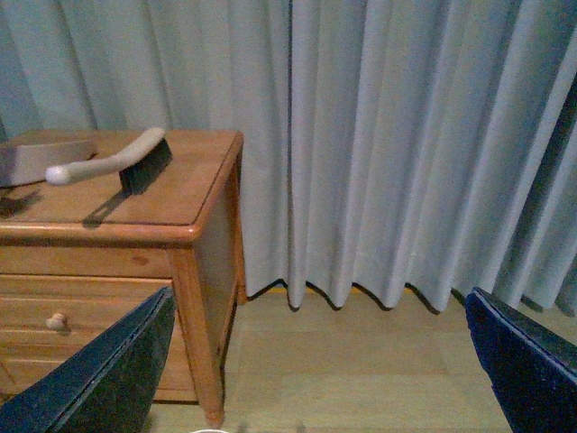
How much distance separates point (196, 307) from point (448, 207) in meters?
0.651

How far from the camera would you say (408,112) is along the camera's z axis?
2.484 ft

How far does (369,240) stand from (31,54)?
843 millimetres

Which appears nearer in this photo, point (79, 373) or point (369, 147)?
point (79, 373)

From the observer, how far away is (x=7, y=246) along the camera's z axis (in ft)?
1.577

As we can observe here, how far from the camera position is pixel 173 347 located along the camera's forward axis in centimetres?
57.9

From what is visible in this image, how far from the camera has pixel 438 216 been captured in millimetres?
895

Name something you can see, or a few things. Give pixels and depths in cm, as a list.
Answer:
- curtain [406, 136]: 78.5 cm
- wooden floor [361, 360]: 85.4 cm

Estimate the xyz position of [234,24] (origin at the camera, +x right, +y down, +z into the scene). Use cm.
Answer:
(-10.1, -36.7, 66.9)

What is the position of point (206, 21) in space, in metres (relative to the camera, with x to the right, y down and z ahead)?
(-0.157, -0.377, 0.674)

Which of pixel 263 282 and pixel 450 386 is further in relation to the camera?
pixel 263 282

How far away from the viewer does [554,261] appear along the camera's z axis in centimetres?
91.1

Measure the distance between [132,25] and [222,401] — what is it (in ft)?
2.429

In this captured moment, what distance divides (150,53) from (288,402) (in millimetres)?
770

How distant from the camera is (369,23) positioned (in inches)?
24.95

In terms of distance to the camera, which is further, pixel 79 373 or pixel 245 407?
pixel 245 407

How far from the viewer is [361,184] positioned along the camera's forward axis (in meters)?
0.796

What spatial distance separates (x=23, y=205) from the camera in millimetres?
495
